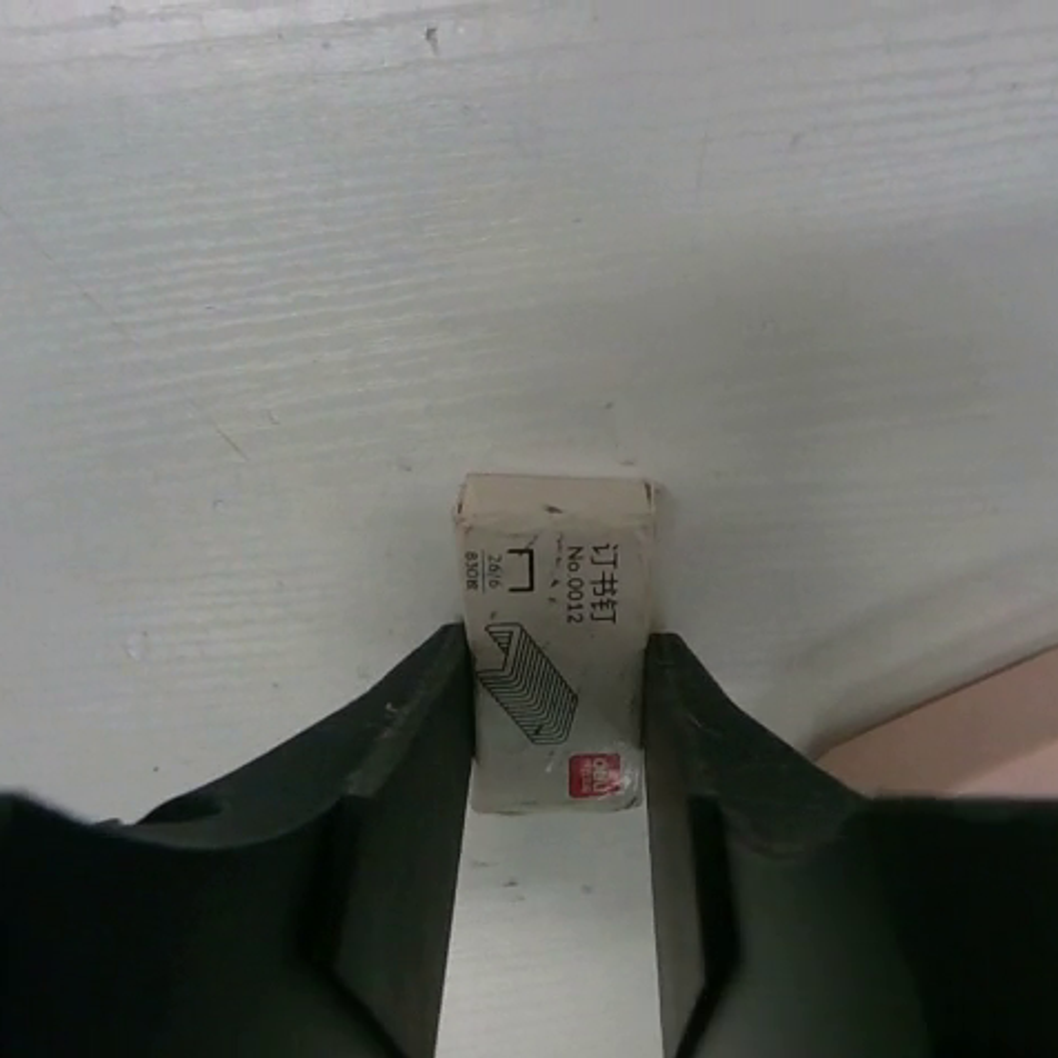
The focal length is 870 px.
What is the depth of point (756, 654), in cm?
15.3
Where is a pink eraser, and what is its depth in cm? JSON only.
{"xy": [1010, 734], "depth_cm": 14.0}
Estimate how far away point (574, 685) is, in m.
0.136
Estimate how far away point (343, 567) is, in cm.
14.2
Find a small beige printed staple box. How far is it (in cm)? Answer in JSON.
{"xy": [552, 556], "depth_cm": 12.7}
